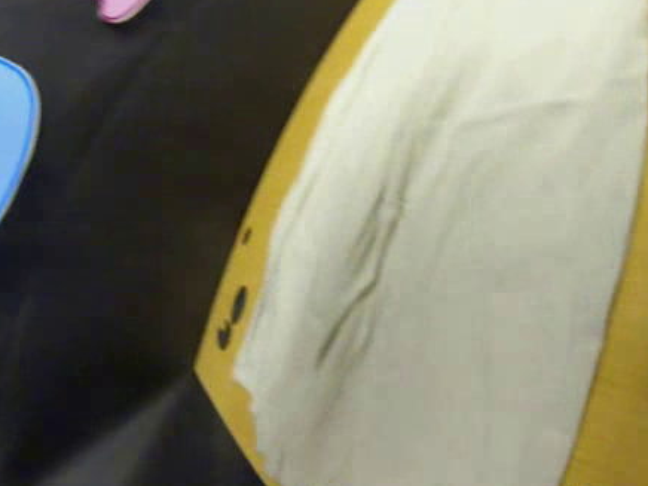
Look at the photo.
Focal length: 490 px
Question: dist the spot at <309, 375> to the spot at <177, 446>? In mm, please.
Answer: I'd say 352 mm.

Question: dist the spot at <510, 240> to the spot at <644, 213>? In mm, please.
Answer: I'd say 79 mm.

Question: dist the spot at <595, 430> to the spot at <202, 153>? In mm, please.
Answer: I'd say 598 mm.

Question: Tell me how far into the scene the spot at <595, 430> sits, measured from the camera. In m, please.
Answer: Maybe 0.160 m.

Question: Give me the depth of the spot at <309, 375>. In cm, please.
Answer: The spot at <309, 375> sits about 36.0 cm away.

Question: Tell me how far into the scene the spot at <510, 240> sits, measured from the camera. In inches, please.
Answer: Its depth is about 9.7 in.

